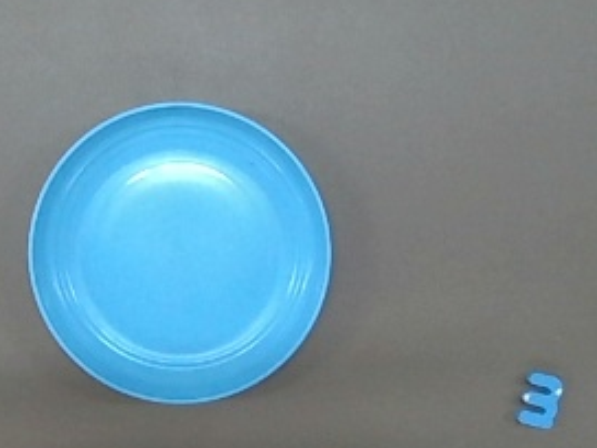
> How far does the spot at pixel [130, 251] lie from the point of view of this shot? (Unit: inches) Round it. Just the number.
22
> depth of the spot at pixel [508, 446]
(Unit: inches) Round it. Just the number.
24
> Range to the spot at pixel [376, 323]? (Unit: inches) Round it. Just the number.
23
